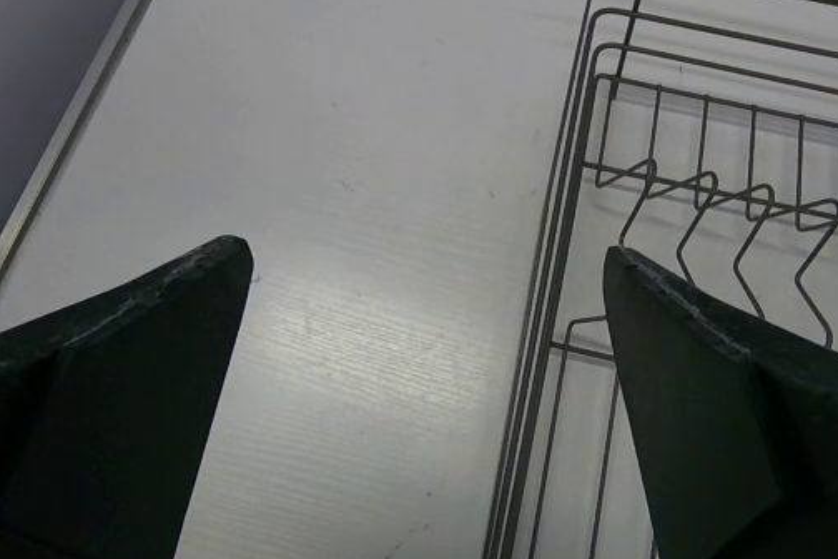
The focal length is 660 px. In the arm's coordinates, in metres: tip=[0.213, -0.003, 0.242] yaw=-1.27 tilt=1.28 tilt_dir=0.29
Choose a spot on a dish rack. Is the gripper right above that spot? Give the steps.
Dish rack: at (742, 140)
Spot straight below the gripper: (424, 375)
Error right in the picture ≈ 0.199 m
Error up in the picture ≈ 0.147 m
Picture right, in the arm's axes = (cos(yaw), sin(yaw)) = (cos(-1.27), sin(-1.27)) = (0.296, -0.955)
Picture up, in the arm's axes = (-sin(yaw), cos(yaw)) = (0.955, 0.296)
Move = error right × picture right + error up × picture up = 0.199 × (0.296, -0.955) + 0.147 × (0.955, 0.296) = (0.199, -0.147) m
New position = tip + move = (0.213, -0.003) + (0.199, -0.147) = (0.412, -0.150) m
Length of the move = √(0.199² + (-0.147)²) = 0.247 m
Lined up (within 0.02 m)? 0.247 ≥ 0.02, so no
